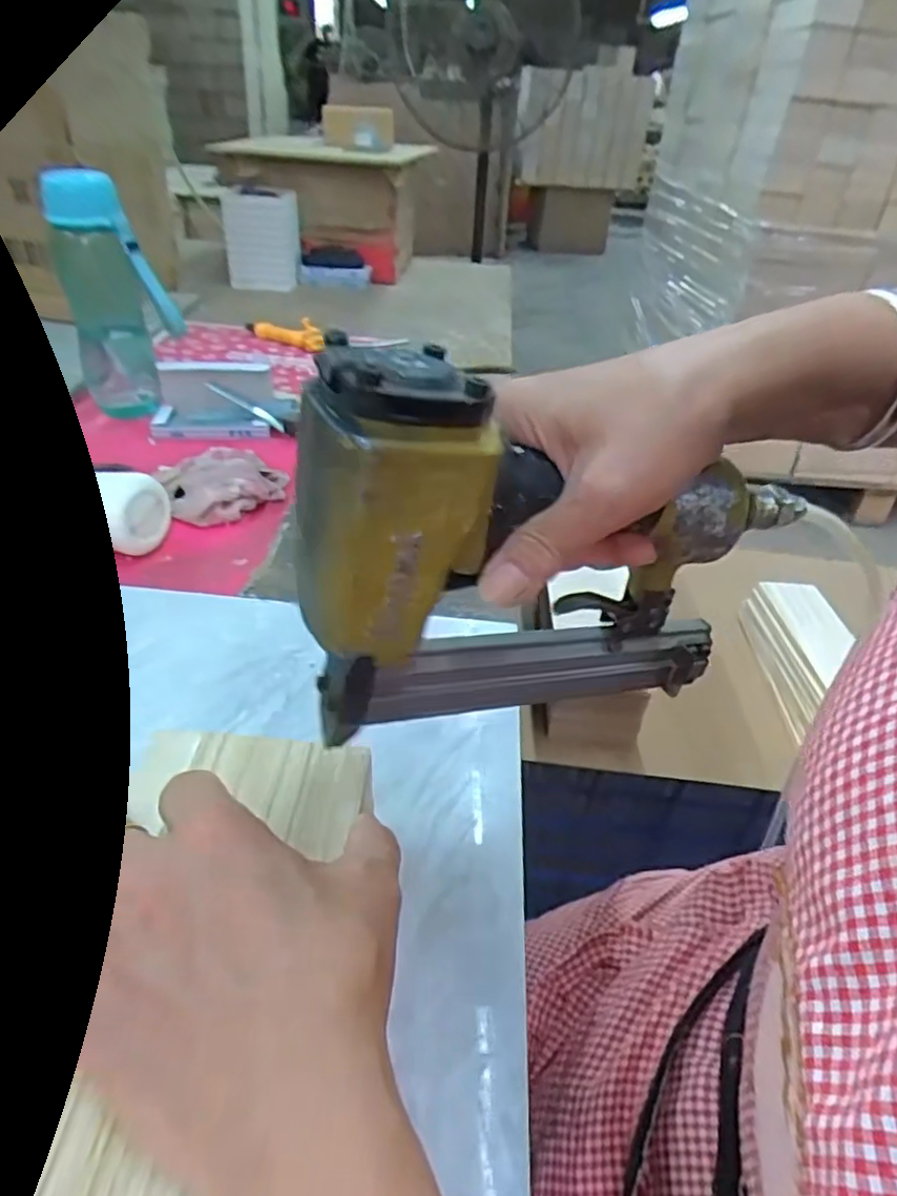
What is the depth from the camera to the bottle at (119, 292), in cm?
71.1
